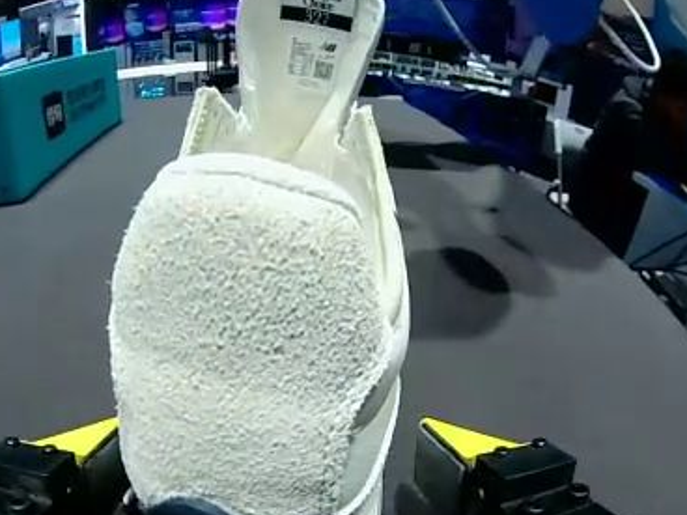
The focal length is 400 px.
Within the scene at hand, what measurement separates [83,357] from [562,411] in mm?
251

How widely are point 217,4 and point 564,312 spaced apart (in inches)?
241.33

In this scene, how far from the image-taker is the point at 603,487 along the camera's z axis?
13.2 centimetres

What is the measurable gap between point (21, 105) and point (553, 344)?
0.506 meters

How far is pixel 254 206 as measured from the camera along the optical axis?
0.166 ft

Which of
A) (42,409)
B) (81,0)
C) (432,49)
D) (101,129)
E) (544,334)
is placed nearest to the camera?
(42,409)

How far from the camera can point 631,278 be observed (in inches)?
12.12

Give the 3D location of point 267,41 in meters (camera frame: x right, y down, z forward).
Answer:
(-0.033, -0.105, 0.168)

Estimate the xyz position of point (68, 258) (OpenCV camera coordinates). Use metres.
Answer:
(-0.198, -0.002, 0.237)

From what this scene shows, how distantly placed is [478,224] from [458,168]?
0.166 meters

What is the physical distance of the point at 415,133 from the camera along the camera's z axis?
638 mm

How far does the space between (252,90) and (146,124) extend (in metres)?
0.514

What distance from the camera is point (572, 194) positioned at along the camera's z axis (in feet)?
4.952

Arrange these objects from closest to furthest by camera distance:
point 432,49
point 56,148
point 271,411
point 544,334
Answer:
1. point 271,411
2. point 544,334
3. point 56,148
4. point 432,49

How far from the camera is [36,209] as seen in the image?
29.8cm

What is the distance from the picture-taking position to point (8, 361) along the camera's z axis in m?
0.150

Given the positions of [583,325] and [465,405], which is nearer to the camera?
[465,405]

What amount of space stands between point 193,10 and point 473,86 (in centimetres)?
439.8

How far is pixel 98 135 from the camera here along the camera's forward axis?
50.1 centimetres

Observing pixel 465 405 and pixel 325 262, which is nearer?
pixel 325 262

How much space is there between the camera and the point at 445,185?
1.404ft

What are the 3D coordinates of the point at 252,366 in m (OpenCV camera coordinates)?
(-0.012, 0.015, 0.053)

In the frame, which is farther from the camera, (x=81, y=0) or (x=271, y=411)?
(x=81, y=0)
